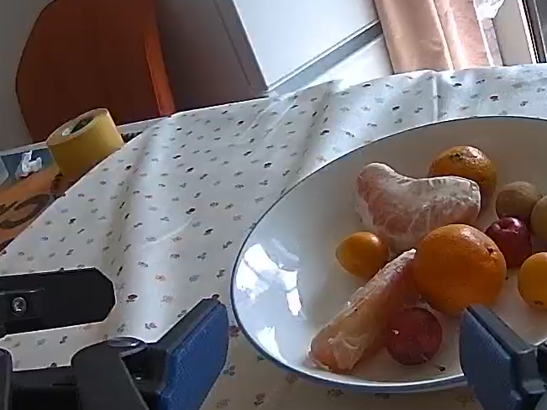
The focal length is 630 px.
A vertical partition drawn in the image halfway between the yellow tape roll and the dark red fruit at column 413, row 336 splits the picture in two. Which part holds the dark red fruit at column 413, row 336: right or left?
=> Right.
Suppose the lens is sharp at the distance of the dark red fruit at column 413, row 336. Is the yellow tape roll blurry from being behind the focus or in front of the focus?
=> Behind the focus.
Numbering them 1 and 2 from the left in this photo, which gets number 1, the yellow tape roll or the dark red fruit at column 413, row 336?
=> The yellow tape roll.
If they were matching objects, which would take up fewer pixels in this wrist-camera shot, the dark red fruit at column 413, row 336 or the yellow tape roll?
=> The yellow tape roll.
